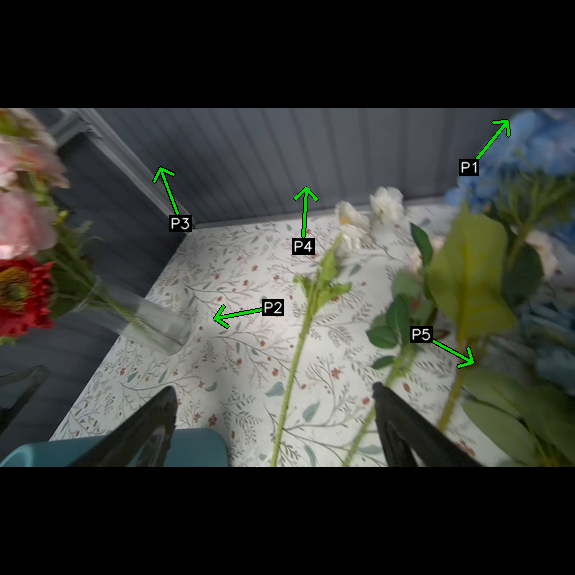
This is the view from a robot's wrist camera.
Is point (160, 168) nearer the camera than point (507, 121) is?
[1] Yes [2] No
2
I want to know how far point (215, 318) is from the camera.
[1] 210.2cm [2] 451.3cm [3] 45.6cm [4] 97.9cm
3
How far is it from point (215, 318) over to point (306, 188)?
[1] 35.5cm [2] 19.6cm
1
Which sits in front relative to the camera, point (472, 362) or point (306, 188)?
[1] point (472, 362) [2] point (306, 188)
1
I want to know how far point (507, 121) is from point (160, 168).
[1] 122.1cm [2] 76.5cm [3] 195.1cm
2
